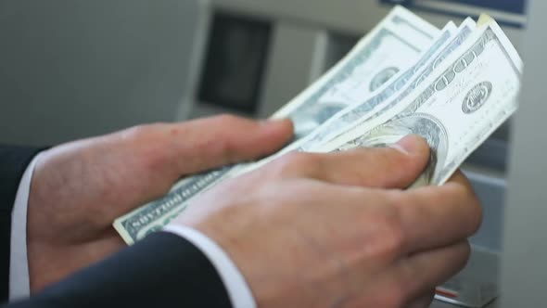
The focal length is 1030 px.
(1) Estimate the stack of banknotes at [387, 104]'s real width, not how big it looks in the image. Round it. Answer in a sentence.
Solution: A gripper closing on the stack of banknotes at [387, 104] needs an opening of about 6 centimeters.
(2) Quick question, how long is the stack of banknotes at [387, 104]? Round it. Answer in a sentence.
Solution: The longest side of the stack of banknotes at [387, 104] is approximately 17 centimeters.
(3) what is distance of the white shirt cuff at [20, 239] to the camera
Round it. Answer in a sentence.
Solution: The white shirt cuff at [20, 239] sits 42 centimeters from the camera.
